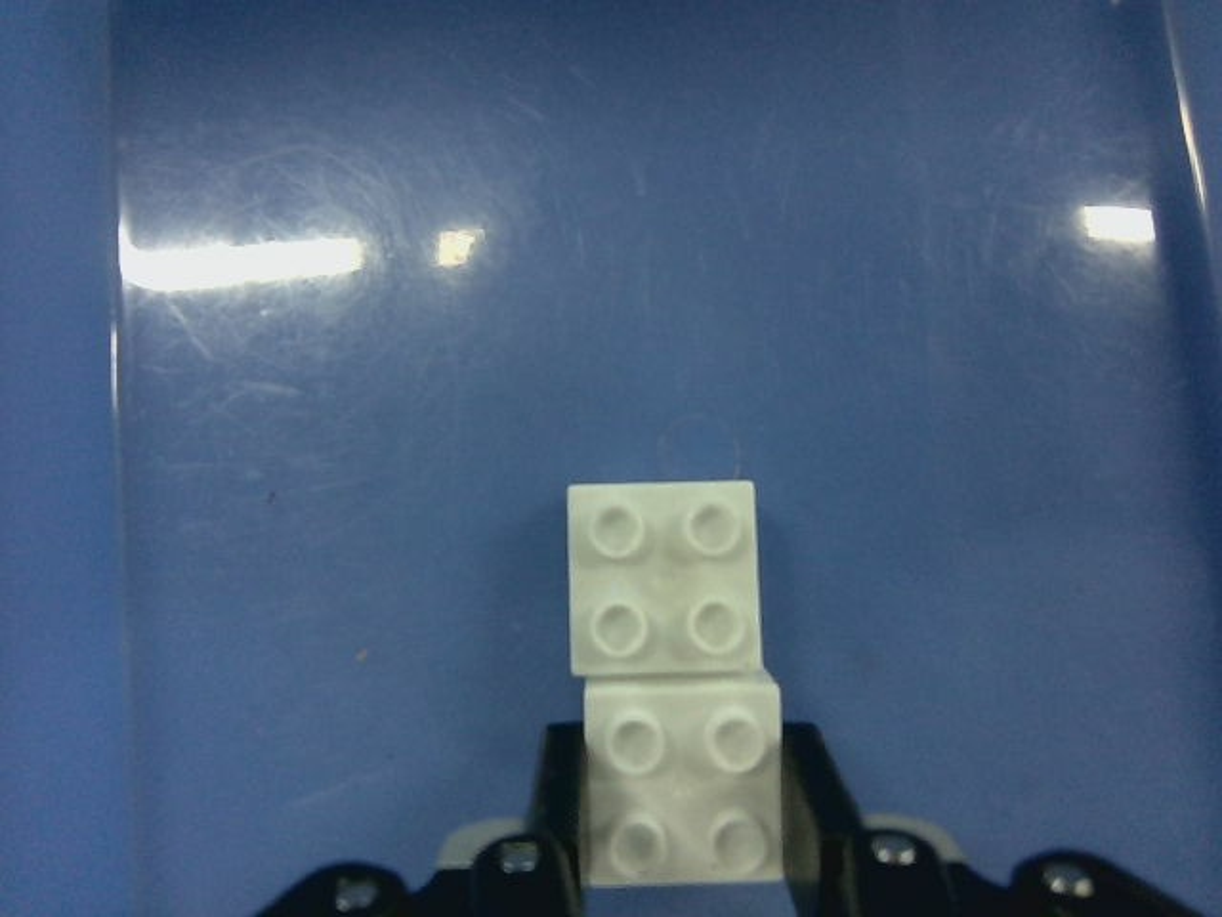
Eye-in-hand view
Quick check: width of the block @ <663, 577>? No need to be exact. Roughly 0.03 m
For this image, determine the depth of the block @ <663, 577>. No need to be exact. Roughly 0.15 m
